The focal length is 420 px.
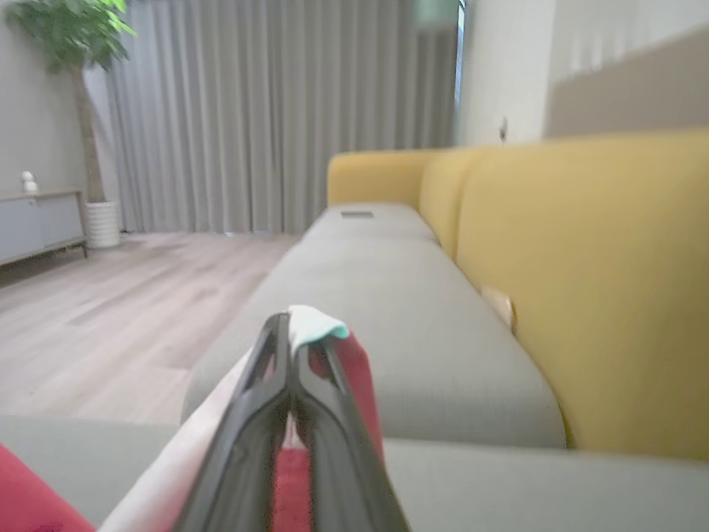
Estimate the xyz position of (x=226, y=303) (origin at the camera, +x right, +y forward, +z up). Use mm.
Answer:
(-605, 1921, -179)

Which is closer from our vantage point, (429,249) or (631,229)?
(631,229)

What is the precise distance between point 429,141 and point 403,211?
146.4 centimetres

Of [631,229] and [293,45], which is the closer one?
[631,229]

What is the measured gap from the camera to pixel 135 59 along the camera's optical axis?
3.546 meters

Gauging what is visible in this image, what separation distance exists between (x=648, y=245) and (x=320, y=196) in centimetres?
337.5

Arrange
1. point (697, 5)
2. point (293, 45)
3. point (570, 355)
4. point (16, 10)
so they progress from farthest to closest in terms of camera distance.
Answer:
point (293, 45) → point (16, 10) → point (697, 5) → point (570, 355)

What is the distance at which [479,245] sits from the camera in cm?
127.6

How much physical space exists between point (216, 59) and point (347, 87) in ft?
3.733

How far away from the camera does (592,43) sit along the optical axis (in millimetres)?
1607

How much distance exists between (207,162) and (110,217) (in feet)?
3.331

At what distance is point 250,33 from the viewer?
3.484 meters

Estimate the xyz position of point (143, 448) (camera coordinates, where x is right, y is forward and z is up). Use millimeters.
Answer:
(-222, 406, -193)

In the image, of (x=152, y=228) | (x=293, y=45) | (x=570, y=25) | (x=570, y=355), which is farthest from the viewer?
(x=152, y=228)

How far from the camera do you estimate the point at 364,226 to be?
1853 millimetres

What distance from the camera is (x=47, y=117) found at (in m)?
2.869

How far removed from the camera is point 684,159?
536mm

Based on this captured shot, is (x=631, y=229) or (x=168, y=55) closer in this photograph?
(x=631, y=229)

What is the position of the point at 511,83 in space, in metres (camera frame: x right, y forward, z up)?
(0.713, 2.106, 0.836)

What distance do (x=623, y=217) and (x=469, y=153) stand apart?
48.02 inches

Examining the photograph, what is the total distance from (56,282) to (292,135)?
7.342ft

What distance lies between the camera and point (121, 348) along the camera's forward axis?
1.426m

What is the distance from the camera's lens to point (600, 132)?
4.320ft
